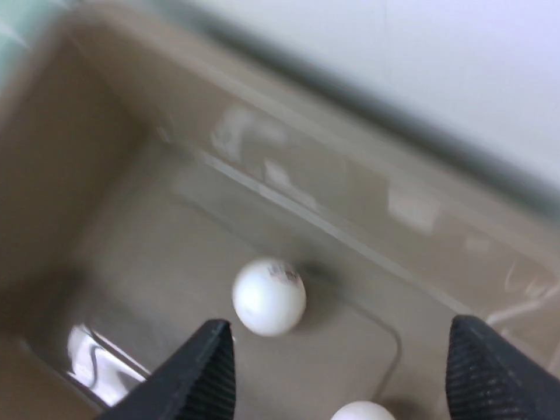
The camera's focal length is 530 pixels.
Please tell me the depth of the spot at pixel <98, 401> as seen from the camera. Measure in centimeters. 30.3
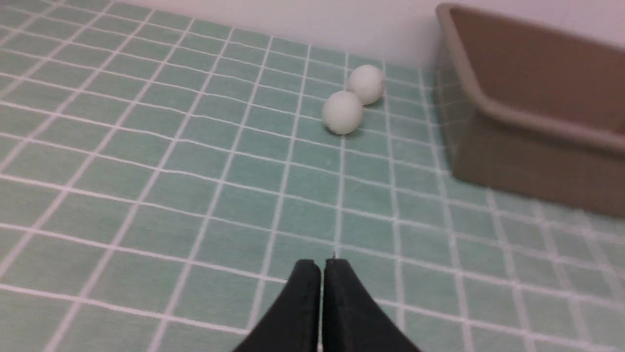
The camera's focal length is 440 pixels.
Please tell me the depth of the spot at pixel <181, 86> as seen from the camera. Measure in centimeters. 43.8
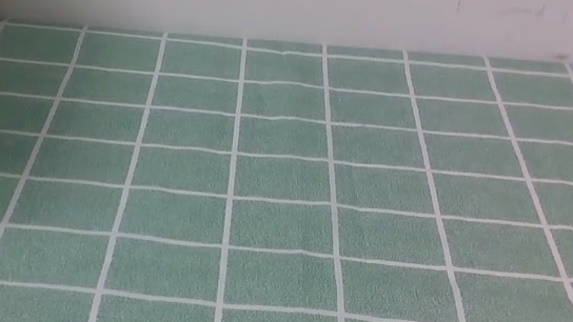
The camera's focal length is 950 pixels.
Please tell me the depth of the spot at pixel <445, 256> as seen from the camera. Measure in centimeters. 42.2
